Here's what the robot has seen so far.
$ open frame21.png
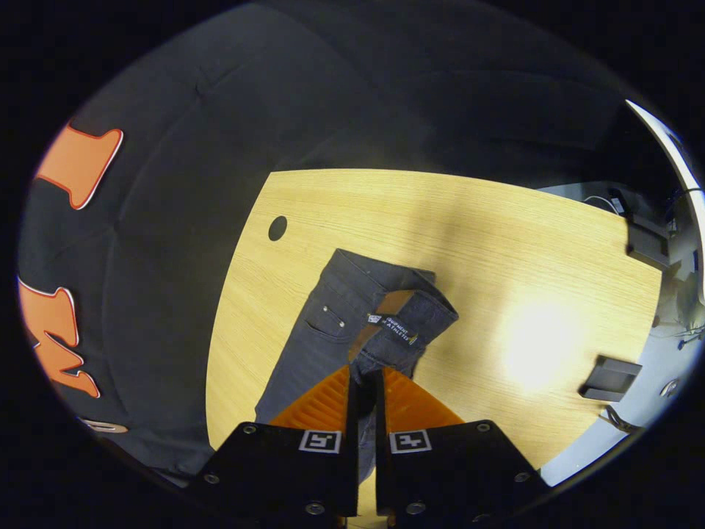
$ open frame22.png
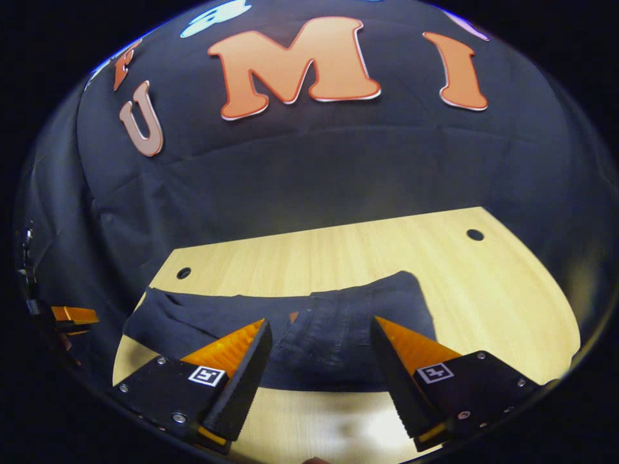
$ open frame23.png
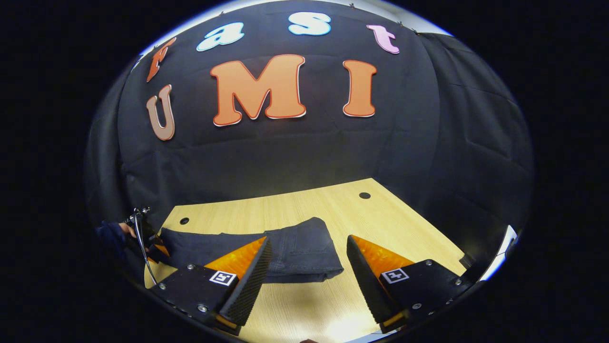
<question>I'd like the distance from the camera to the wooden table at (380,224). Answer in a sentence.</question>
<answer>The photo places the wooden table at (380,224) at a depth of 446 millimeters.</answer>
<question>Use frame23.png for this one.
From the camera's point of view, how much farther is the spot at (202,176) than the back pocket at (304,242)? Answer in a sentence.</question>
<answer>Relative to the back pocket at (304,242), the spot at (202,176) is further back by 187 millimeters.</answer>
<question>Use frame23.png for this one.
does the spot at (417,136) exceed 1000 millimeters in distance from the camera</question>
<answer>No</answer>
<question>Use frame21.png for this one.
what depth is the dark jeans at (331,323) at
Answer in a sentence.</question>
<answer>The distance between the lens and the dark jeans at (331,323) is 284 millimeters.</answer>
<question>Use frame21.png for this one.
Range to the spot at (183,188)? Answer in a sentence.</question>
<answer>The scene depth at the spot at (183,188) is 335 millimeters.</answer>
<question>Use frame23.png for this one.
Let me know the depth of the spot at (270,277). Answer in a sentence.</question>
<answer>The spot at (270,277) sits 300 millimeters from the camera.</answer>
